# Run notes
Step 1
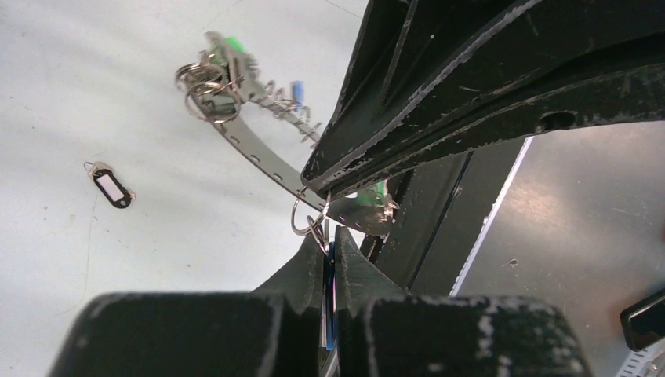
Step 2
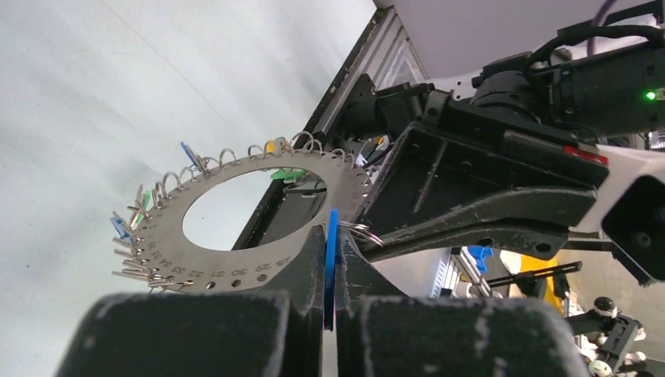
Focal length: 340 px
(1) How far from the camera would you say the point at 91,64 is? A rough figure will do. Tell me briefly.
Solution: 31 centimeters or so.
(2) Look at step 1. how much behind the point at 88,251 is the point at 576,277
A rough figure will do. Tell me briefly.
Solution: Roughly 9 centimeters farther from the camera.
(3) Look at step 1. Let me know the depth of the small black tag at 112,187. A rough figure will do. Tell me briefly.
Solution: Somewhere near 37 centimeters.
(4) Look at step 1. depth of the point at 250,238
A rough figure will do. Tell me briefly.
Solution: Somewhere near 41 centimeters.
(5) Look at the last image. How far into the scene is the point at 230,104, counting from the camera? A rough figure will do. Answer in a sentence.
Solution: I'd estimate 41 centimeters.
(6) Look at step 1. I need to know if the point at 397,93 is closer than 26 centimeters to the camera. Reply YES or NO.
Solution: YES.
